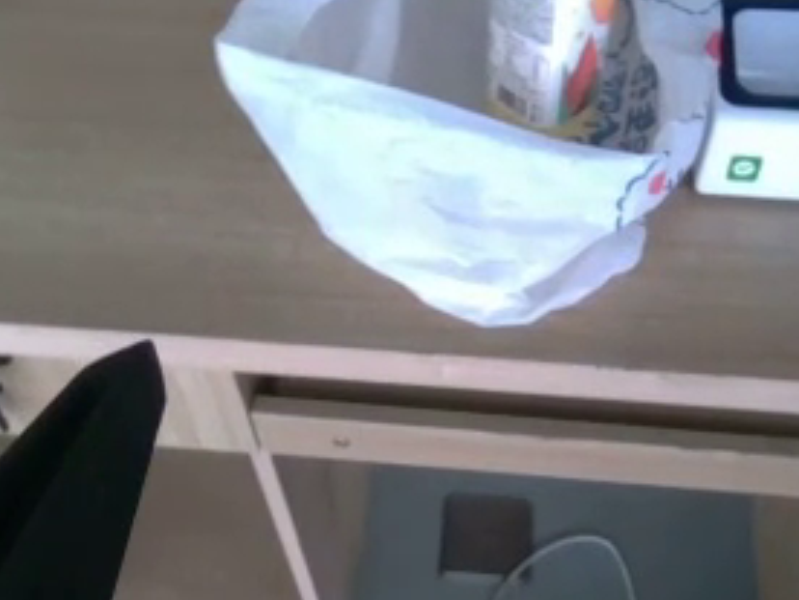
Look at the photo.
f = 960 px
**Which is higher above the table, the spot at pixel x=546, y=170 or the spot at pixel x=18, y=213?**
The spot at pixel x=546, y=170

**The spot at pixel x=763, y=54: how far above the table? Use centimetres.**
Approx. 6.0 cm

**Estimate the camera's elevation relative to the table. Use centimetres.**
Approx. 40.2 cm

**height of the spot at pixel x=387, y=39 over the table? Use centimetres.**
Approx. 2.9 cm

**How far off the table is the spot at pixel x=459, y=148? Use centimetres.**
Approx. 9.1 cm

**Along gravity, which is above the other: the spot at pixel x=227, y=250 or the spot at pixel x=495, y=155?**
The spot at pixel x=495, y=155

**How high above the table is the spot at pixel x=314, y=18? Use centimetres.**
Approx. 6.8 cm

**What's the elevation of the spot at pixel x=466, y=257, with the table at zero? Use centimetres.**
Approx. 4.4 cm

